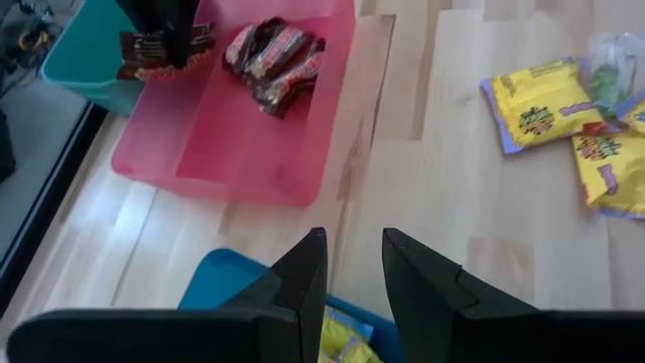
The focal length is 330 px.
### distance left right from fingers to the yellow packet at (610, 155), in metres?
right by 0.188

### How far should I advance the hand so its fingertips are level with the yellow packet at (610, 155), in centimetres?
12.2

